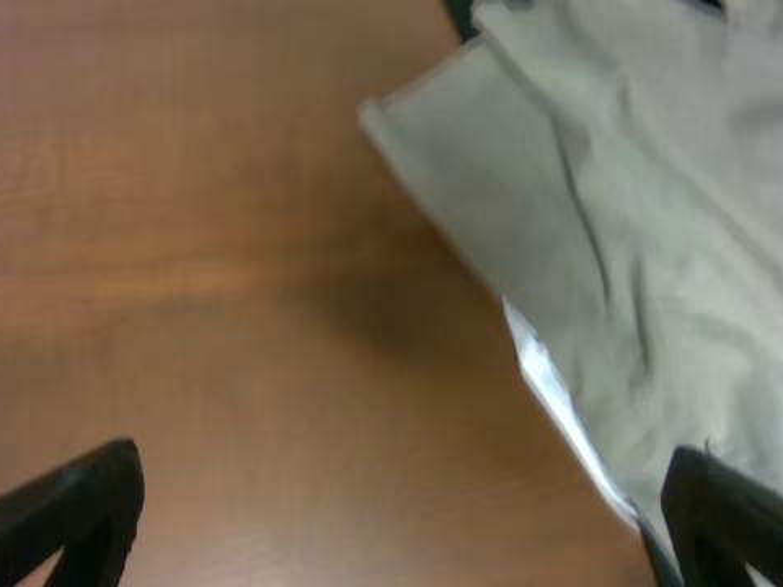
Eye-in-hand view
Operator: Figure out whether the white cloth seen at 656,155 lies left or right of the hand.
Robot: right
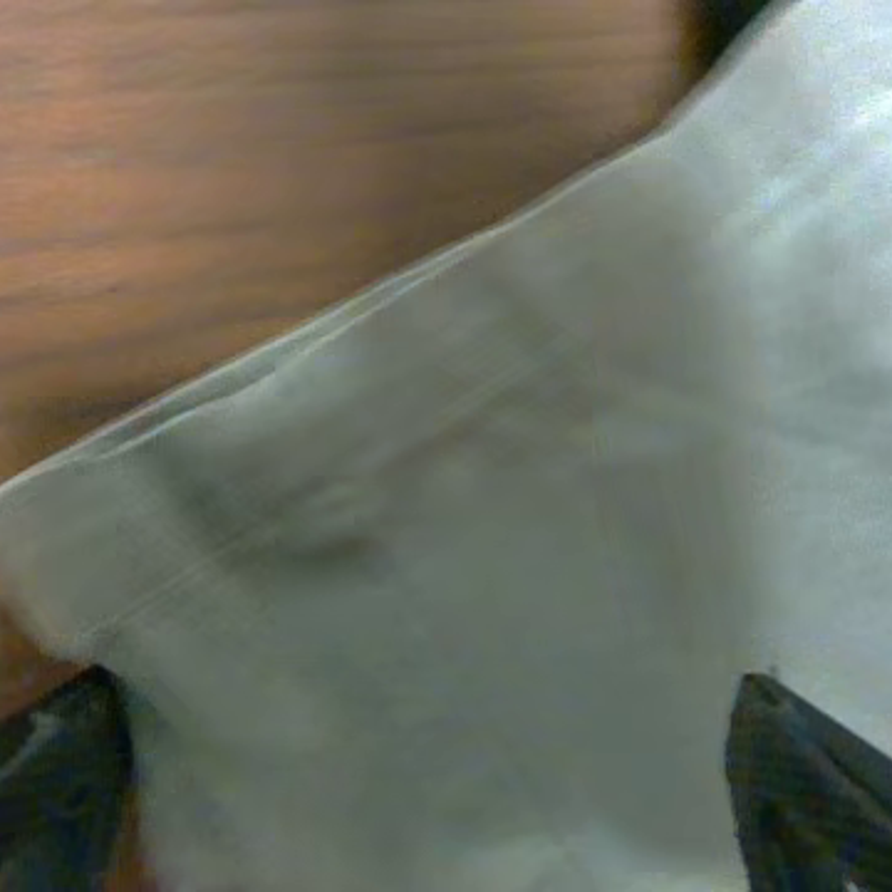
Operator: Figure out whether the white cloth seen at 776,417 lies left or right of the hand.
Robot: right
